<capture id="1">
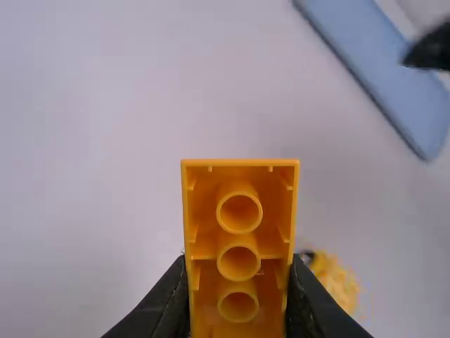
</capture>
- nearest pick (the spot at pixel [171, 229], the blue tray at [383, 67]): the spot at pixel [171, 229]
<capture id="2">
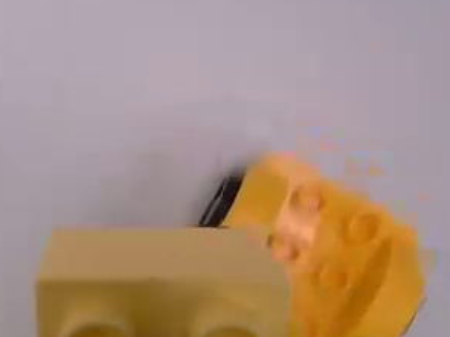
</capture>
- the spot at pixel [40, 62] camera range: 180 millimeters
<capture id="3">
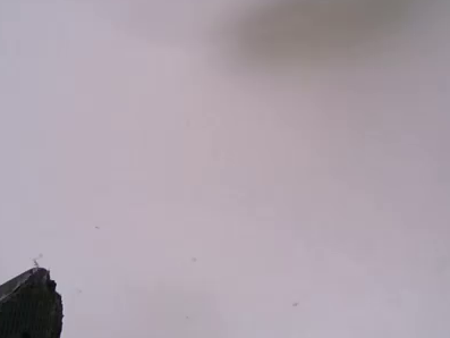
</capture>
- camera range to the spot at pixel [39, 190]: 269 millimeters
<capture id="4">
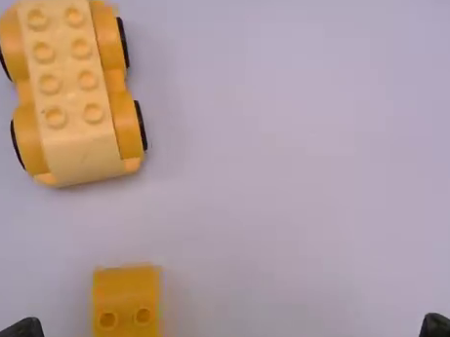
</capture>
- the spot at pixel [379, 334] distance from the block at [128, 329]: 144 millimeters
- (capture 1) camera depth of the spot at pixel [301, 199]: 304 millimeters
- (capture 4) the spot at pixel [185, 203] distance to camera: 211 millimeters
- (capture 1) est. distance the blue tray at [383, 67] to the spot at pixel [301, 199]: 312 millimeters
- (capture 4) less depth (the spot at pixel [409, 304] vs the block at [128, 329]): the block at [128, 329]
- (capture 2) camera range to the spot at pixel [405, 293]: 161 millimeters
